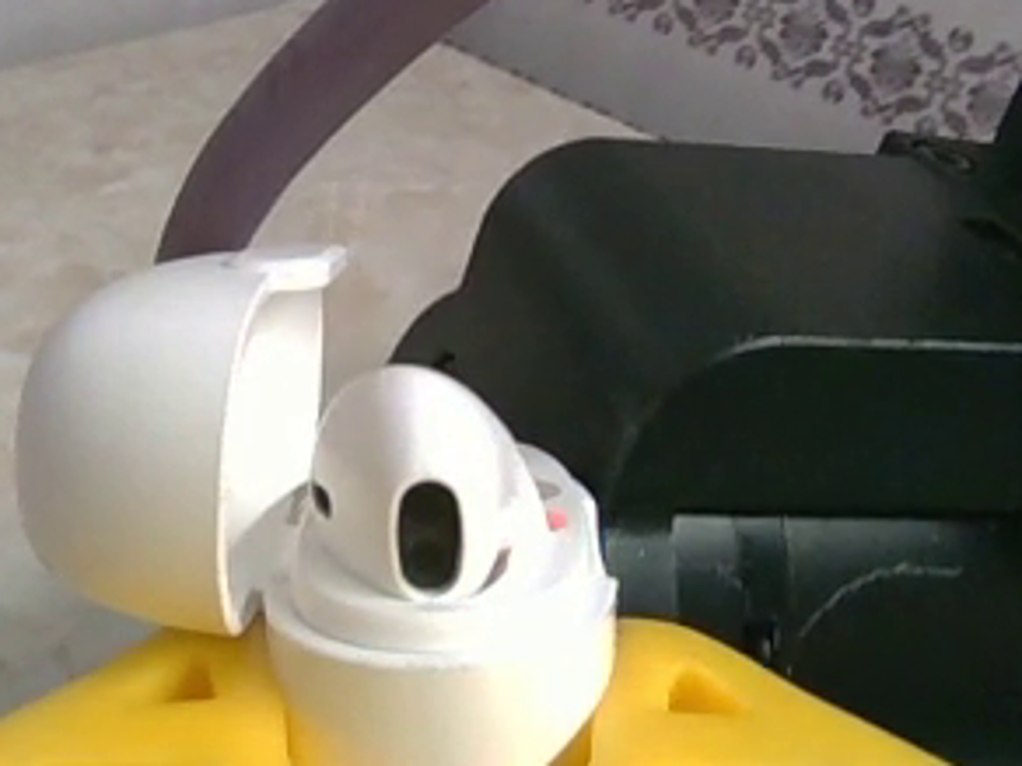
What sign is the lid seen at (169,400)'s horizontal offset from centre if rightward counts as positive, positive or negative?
Negative
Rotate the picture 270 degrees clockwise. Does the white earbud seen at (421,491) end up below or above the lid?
Above
